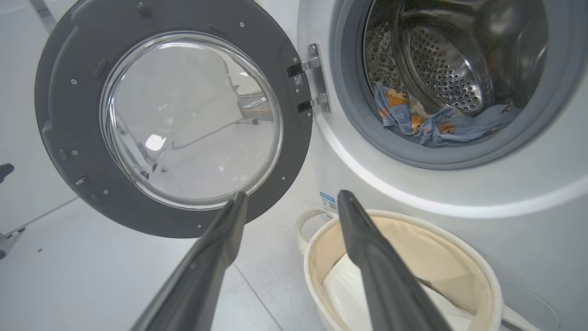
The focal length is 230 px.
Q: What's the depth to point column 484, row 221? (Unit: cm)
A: 32.7
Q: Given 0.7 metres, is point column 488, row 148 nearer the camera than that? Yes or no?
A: yes
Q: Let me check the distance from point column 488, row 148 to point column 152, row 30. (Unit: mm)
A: 502
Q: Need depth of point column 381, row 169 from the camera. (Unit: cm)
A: 47.1
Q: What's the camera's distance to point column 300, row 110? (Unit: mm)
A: 477
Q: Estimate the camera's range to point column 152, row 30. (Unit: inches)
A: 12.8
